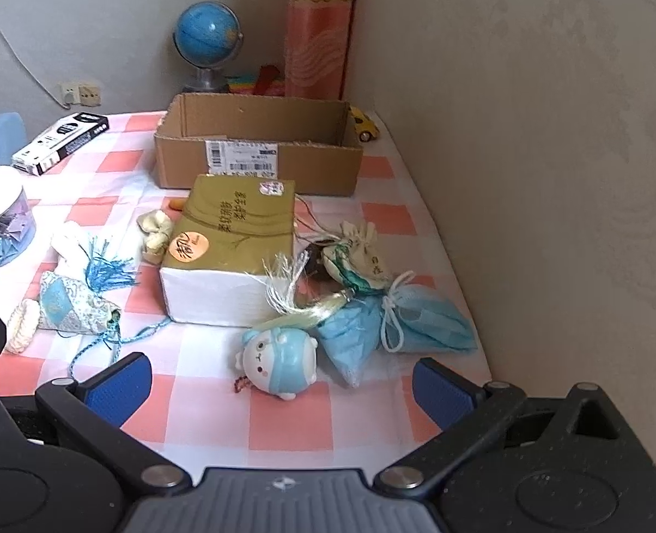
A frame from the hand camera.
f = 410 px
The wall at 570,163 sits 234 mm from the camera.
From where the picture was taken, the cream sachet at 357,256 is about 350 mm away.
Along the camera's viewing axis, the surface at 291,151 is 414 mm out.
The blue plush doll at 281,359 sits 251 mm from the camera.
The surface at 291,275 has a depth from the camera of 282 mm.
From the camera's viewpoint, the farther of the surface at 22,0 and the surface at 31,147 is the surface at 22,0.
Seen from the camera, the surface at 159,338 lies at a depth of 295 mm.
